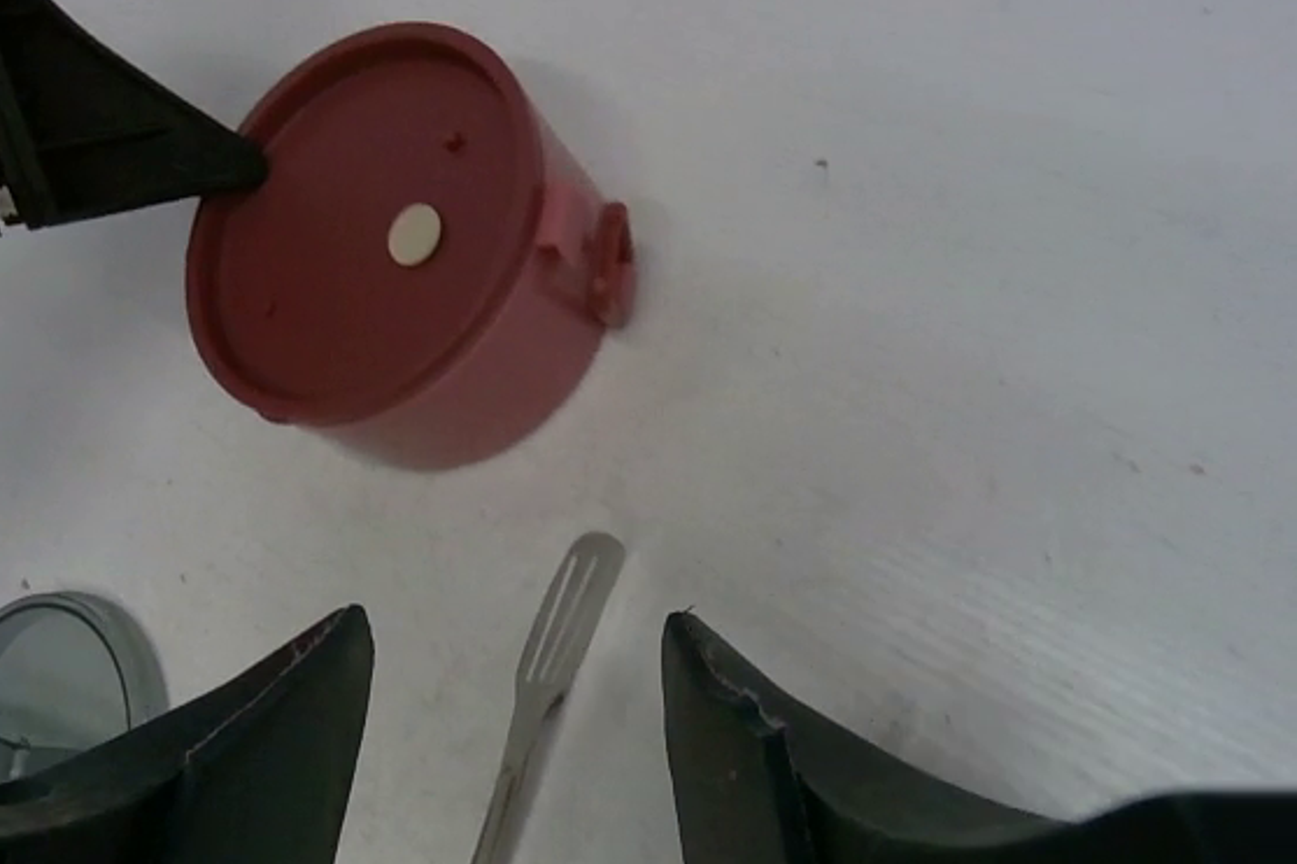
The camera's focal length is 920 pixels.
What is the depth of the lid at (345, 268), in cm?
30.2
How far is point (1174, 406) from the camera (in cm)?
25.7
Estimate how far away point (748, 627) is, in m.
0.297
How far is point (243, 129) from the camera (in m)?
0.339
